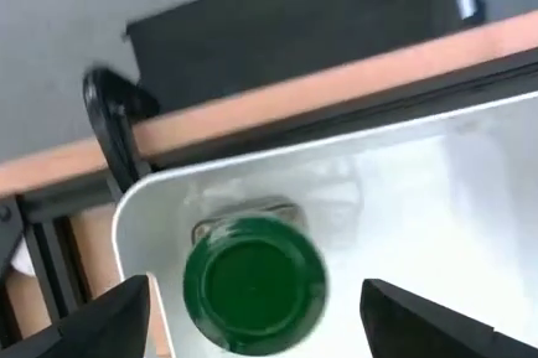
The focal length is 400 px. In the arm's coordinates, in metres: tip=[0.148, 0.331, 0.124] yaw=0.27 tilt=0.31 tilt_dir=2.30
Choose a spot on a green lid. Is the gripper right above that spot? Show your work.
Green lid: pixel (253, 273)
Where the gripper would land: (249, 285)
Offset right in the picture ≈ 0.001 m
Offset up in the picture ≈ 0.005 m
Picture right, in the arm's axes = (cos(yaw), sin(yaw)) = (cos(0.27), sin(0.27)) = (0.964, 0.267)
Picture up, in the arm's axes = (-sin(yaw), cos(yaw)) = (-0.267, 0.964)
Move = offset right × picture right + offset up × picture up = 0.001 × (0.964, 0.267) + 0.005 × (-0.267, 0.964) = (0.000, 0.005) m
Goal = tip + move = (0.148, 0.331) + (0.000, 0.005) = (0.148, 0.336) m
Distance to move = √(0.000² + 0.005²) = 0.005 m
Lined up (within 0.02 m)? 0.005 < 0.02, so yes
